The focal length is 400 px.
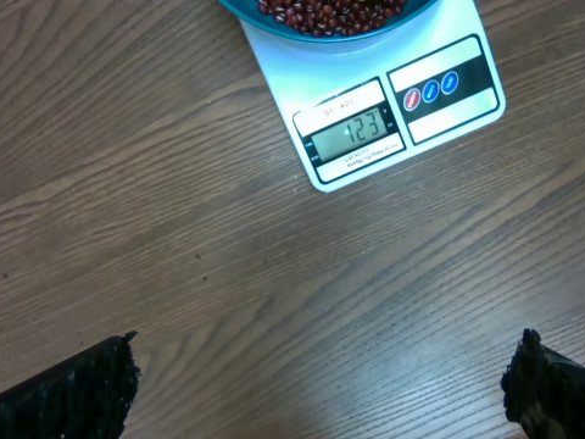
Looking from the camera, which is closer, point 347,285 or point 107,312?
point 347,285

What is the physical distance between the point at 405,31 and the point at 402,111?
0.054m

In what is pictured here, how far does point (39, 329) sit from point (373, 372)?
28.6 cm

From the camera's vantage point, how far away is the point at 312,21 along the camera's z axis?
0.244 metres

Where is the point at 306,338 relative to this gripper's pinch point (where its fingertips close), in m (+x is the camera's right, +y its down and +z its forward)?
(0.004, 0.064, 0.233)

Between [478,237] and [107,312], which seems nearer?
[478,237]

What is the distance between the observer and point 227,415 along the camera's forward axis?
0.345 meters

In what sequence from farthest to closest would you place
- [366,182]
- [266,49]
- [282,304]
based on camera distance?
1. [282,304]
2. [366,182]
3. [266,49]

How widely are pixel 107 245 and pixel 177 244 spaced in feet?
0.191

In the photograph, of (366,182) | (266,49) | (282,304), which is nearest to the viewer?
(266,49)

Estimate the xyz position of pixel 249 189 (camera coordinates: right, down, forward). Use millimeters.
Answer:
(-33, -24, 318)

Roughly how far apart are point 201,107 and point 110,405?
26.0 centimetres

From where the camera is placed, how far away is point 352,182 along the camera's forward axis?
29.4cm

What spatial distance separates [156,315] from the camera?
341mm

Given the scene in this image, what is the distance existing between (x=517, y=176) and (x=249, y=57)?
0.738 ft

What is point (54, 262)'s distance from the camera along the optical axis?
0.346 metres

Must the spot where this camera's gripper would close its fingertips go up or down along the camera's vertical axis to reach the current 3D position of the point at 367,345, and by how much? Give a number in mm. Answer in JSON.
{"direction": "down", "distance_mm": 70}

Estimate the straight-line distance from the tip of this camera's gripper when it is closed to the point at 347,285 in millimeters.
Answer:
227

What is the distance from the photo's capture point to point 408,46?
0.881ft

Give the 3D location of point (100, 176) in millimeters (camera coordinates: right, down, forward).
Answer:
(-153, -35, 332)

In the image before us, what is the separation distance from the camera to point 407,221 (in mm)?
305

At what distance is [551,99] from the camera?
28.0 cm

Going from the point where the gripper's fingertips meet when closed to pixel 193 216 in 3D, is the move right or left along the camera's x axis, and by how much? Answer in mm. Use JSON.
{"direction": "left", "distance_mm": 87}

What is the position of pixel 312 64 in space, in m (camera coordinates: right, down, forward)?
(0.015, -0.110, 0.279)

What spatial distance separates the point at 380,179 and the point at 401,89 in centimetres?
6.8

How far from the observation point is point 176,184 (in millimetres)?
325
